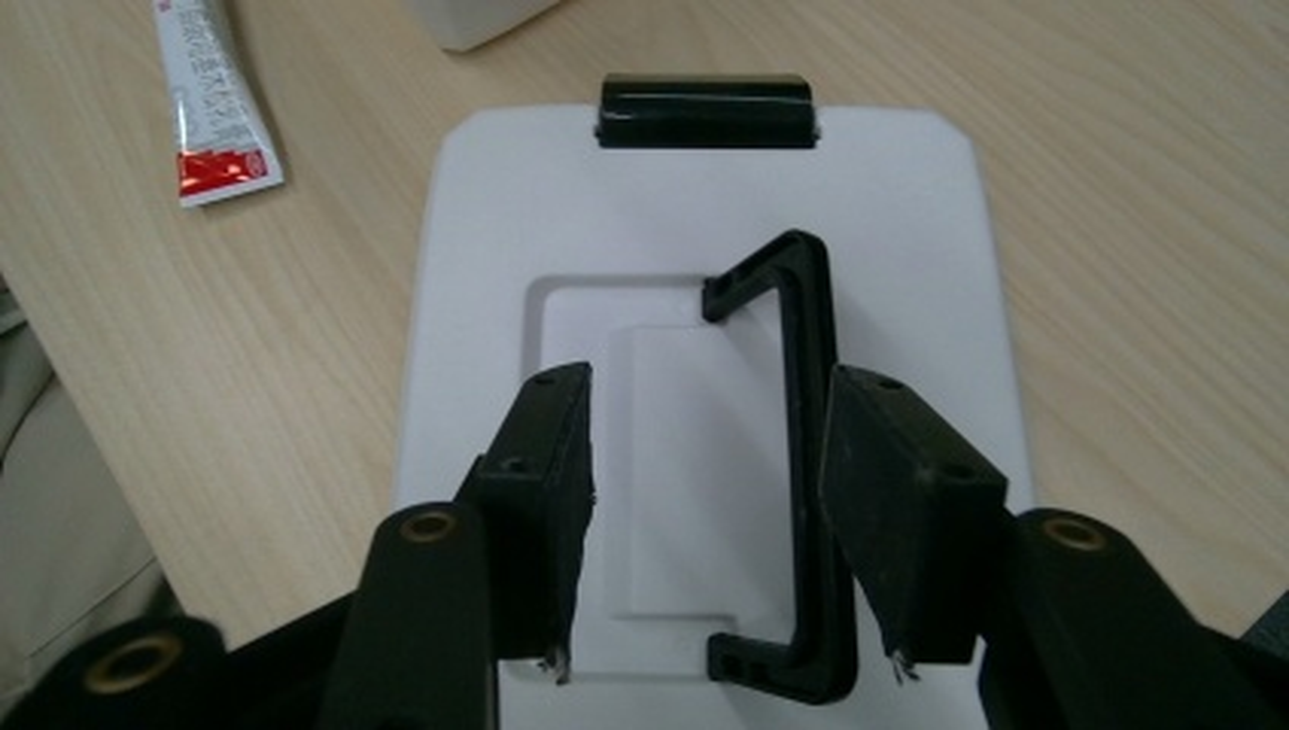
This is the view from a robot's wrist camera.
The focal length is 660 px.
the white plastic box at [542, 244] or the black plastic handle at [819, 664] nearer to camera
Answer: black plastic handle
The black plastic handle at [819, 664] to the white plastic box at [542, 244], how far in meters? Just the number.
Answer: 0.135
